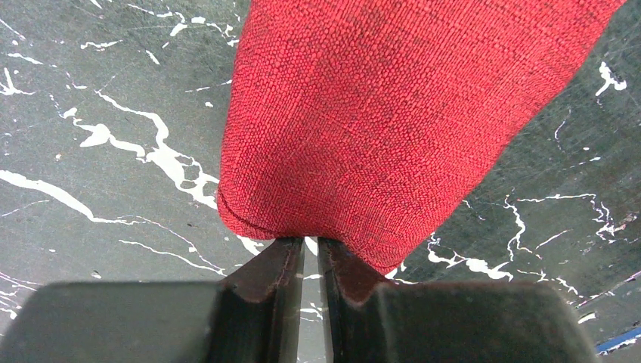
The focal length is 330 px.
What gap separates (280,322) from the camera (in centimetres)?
7.1

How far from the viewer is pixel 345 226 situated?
0.367ft

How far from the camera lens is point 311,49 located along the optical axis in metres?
0.081

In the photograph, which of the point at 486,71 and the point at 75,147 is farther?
the point at 75,147

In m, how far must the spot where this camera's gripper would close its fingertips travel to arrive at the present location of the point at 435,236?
0.063

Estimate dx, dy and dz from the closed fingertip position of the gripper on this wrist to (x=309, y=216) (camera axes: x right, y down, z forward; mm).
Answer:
(1, -7, -40)

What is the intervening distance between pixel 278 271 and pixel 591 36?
100 millimetres

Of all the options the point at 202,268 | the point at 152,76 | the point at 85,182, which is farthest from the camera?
the point at 202,268

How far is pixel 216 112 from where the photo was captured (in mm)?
115

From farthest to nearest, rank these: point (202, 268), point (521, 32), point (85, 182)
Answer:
point (202, 268)
point (85, 182)
point (521, 32)

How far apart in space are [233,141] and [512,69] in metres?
0.079

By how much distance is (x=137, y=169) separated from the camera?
127 millimetres

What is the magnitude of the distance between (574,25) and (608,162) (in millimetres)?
91

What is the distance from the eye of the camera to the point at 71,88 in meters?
0.107

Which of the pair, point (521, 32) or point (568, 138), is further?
point (568, 138)

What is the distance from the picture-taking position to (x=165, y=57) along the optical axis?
103mm

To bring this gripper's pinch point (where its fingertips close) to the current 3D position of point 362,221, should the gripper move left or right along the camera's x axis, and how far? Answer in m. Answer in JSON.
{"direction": "right", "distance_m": 0.019}

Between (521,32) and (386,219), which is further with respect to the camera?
(386,219)

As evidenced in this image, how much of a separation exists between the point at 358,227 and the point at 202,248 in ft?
0.268

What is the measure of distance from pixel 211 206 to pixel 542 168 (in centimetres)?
14.2

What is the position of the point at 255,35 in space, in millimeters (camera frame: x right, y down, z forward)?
(-15, -38, 84)

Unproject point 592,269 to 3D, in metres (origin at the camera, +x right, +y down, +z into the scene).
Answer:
(0.158, 0.048, 0.183)

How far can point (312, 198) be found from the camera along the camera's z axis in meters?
0.105

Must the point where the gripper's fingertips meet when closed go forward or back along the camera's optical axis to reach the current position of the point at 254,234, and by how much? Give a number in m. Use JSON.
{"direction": "back", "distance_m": 0.038}

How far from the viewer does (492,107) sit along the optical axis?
0.298 feet

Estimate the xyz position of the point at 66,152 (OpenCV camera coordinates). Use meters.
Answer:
(-0.093, -0.012, 0.120)
